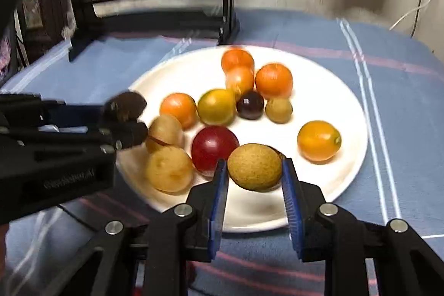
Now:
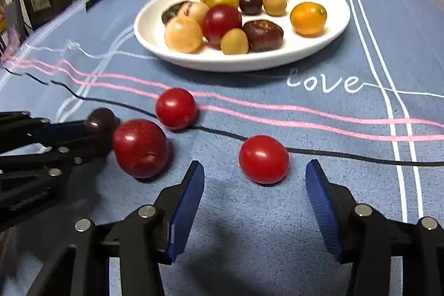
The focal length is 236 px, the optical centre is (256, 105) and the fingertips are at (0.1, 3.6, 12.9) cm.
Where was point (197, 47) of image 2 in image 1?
[187, 182]
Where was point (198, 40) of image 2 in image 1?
[188, 173]
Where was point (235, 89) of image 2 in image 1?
[231, 241]
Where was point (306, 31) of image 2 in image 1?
[316, 158]
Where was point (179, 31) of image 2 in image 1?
[165, 169]
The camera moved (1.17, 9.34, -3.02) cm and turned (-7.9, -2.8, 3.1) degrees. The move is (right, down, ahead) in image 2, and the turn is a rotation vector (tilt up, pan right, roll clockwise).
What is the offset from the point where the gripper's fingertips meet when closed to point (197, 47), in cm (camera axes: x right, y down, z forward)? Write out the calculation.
Same point in image 1: (187, 182)
Lens distortion: small
Corrected for the turn = (187, 182) rotated by (7.9, 2.8, -3.1) degrees = (205, 150)
Shift in y = 150 - 47 = 103 px
Pixels from centre = 150 - 105 = 45 px
Depth = (focal length * move down - pixels from centre * move ahead) / shift = (236 * 9.34 - 45 * (-3.02)) / 103 = (2204.24 - (-135.9)) / 103 = 2340.14 / 103 = 22.7 cm
Right of the camera: about -5.9 cm
Down from the camera: about -5.9 cm
From the fingertips = (right, down, depth) - fingertips = (-5.9, -5.9, 22.7) - (0.1, 3.6, 12.9) = (-6.0, -9.5, 9.8) cm
If I closed now, would that point be between the fingertips? no
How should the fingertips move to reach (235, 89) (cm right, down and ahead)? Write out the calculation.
Same point in image 1: (231, 241)
Lens distortion: too large to triangulate
Depth by eye: about 19.7 cm
Right of the camera = (x - centre x) * depth / focal length = (235 - 256) * 19.7 / 236 = -1.8 cm
Down from the camera = (y - centre y) * depth / focal length = (89 - 105) * 19.7 / 236 = -1.3 cm
From the fingertips = (right, down, depth) - fingertips = (-1.8, -1.3, 19.7) - (0.1, 3.6, 12.9) = (-1.9, -4.9, 6.8) cm
If I closed now, would that point be between the fingertips? no
